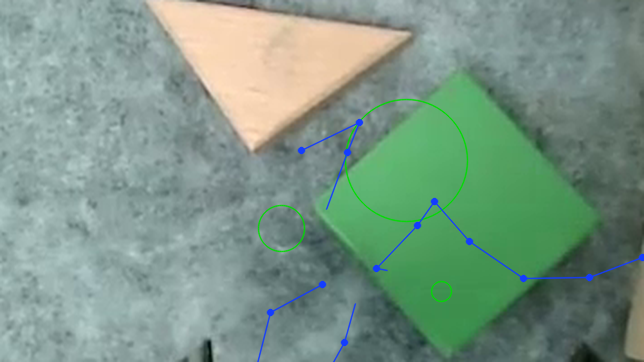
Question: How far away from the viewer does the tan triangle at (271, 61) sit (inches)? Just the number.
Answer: 6

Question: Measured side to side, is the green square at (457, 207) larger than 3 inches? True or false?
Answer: false

